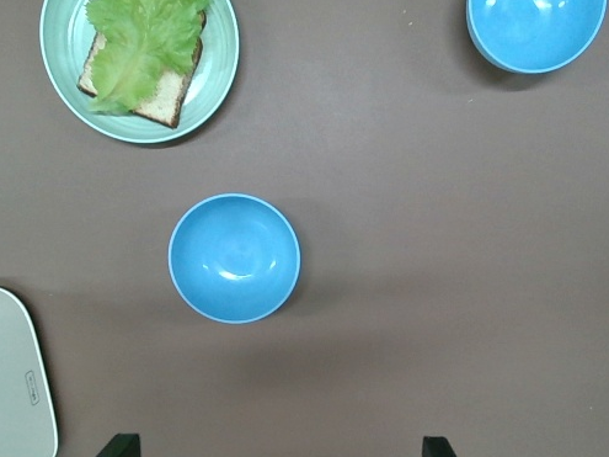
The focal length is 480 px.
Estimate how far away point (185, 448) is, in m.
0.575
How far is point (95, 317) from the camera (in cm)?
54.7
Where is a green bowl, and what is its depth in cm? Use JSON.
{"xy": [65, 27], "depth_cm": 48.6}
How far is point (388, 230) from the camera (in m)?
0.537
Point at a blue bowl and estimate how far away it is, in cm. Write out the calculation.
Position in the image: (533, 15)
Opposite edges: (468, 19), (602, 19)
Apparent span = 602 - 468 = 134 px
Physical span ≈ 12.7 cm
Depth = focal length · physical span / apparent span = 480 · 12.7 / 134 = 45.5 cm
